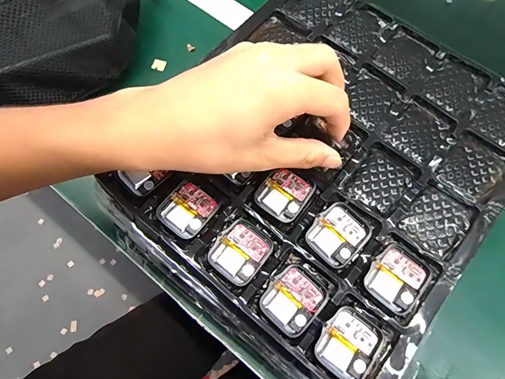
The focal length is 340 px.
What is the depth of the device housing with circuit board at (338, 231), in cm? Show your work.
Edge pixels: (352, 212), (316, 252)
Physical span ~ 4.0 cm
Span in the image = sqrt((352 - 316)**2 + (252 - 212)**2) = 54 px
Distance from the camera = focal length * physical span / span in the image = 340 * 4.0 / 54 = 25.2 cm
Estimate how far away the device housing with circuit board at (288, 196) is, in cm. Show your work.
Edge pixels: (297, 175), (269, 214)
Physical span ~ 3.7 cm
Span in the image = sqrt((297 - 269)**2 + (214 - 175)**2) = 48 px
Distance from the camera = focal length * physical span / span in the image = 340 * 3.7 / 48 = 26.2 cm
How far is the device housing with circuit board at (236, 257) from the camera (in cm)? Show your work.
Edge pixels: (258, 229), (220, 274)
Physical span ~ 4.3 cm
Span in the image = sqrt((258 - 220)**2 + (274 - 229)**2) = 59 px
Distance from the camera = focal length * physical span / span in the image = 340 * 4.3 / 59 = 24.8 cm
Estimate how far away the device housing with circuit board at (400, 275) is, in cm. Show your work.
Edge pixels: (371, 262), (417, 299)
Physical span ~ 4.2 cm
Span in the image = sqrt((417 - 371)**2 + (299 - 262)**2) = 59 px
Distance from the camera = focal length * physical span / span in the image = 340 * 4.2 / 59 = 24.2 cm
